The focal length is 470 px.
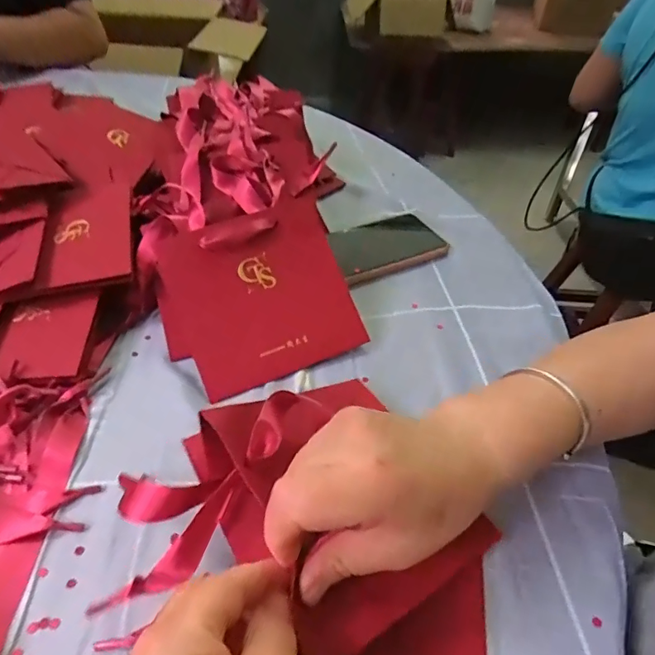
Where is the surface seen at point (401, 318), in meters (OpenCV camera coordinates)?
(0.068, -0.008, 0.431)

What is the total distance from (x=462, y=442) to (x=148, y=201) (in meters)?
0.349

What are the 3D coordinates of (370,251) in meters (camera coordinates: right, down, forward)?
(0.047, -0.083, 0.511)

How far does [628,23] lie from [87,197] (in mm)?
1167

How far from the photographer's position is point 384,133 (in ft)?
8.389

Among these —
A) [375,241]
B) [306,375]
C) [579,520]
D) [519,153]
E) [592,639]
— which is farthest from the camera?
[519,153]

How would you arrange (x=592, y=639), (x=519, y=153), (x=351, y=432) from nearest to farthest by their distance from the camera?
1. (x=351, y=432)
2. (x=592, y=639)
3. (x=519, y=153)

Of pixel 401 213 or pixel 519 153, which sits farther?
pixel 519 153

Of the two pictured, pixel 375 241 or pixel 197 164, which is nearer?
pixel 197 164

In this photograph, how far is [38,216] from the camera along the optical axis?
421mm

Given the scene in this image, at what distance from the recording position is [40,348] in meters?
0.371

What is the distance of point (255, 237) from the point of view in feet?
1.292

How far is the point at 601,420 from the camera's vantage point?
272 mm

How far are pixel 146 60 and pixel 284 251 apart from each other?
4.283 ft

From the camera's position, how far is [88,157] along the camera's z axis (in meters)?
0.497

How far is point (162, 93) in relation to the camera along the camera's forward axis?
0.808 meters

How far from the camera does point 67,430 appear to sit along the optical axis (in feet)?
1.120

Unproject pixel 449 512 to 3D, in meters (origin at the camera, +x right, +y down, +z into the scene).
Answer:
(0.058, 0.088, 0.223)

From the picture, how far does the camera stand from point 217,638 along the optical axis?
0.174 meters

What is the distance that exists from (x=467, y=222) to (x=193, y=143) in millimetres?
318

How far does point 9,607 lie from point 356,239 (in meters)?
0.410

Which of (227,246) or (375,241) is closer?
(227,246)

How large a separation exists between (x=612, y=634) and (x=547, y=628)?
34 mm
